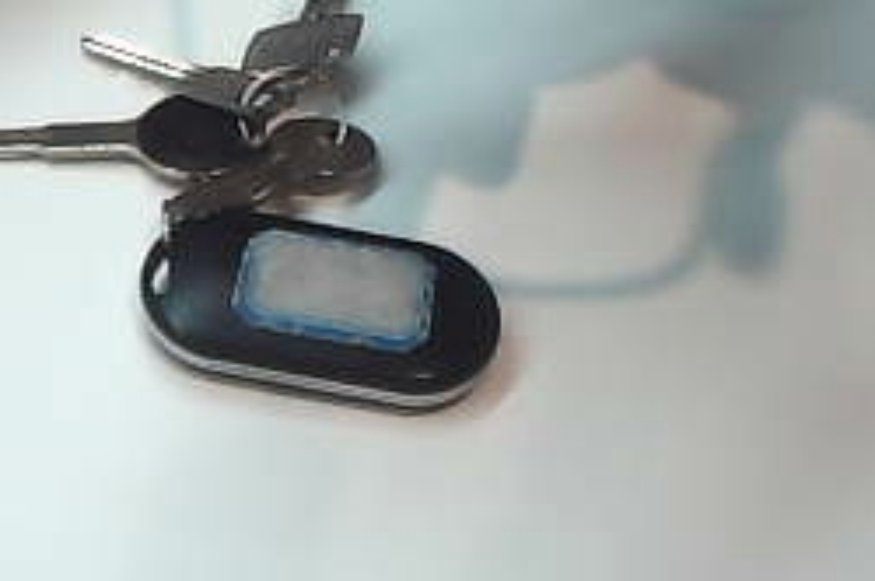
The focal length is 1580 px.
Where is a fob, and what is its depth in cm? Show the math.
Location: (271, 299)
Endpoints: (140, 276), (495, 340)
Size in pixels = √((495 - 140)² + (340 - 276)²) = 361 px
Physical size ≈ 6.9 cm
Distance = focal length · physical size / size in pixels = 1580 · 6.9 / 361 = 30.2 cm
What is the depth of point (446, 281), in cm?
30.6
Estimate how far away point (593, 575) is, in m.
0.282
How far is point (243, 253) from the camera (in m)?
0.306
